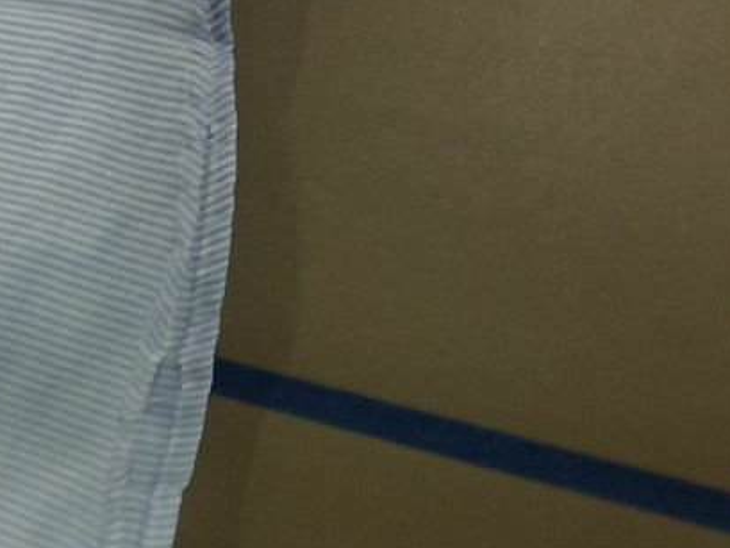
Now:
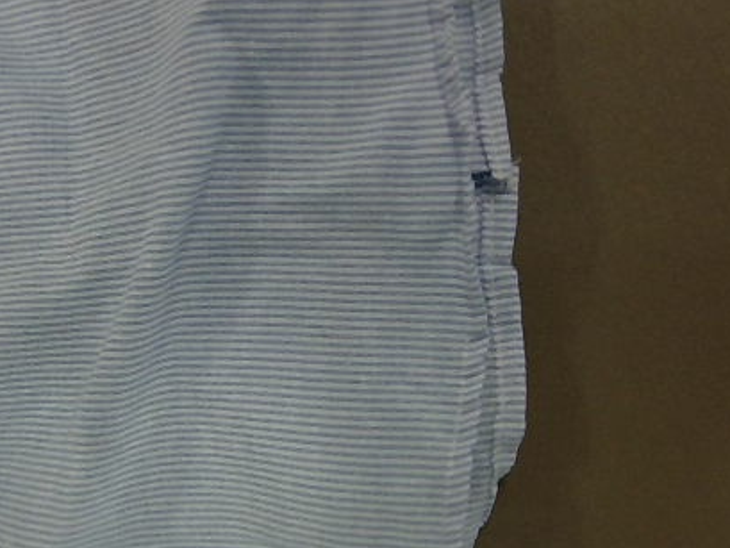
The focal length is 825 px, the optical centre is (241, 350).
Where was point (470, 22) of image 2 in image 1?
[163, 431]
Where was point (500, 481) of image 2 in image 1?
out of view
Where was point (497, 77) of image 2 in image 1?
[173, 497]
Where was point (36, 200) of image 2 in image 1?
out of view
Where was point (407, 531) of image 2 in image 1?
out of view
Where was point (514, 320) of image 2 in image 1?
out of view
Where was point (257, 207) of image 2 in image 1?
out of view
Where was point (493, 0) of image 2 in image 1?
[194, 416]
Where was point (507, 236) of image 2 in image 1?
out of view
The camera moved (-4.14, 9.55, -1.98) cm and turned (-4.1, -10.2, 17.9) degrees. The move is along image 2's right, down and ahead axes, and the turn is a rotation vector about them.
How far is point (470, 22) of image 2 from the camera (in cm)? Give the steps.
Same point in image 1: (163, 431)
Lens distortion: small
Corrected for the turn = (163, 431) rotated by (4.1, 10.2, -17.9) degrees = (327, 370)
Disparity in y = 370 - 22 = 348 px
Pixels from centre = 370 - 350 = 20 px
Depth = (focal length * move down - pixels from centre * move ahead) / disparity = (825 * 9.55 - 20 * (-1.98)) / 348 = (7878.75 - (-39.6)) / 348 = 7918.35 / 348 = 22.8 cm
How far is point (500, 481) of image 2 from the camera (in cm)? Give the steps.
Same point in image 1: out of view, so can't triangulate
Depth by eye ~ 24.4 cm
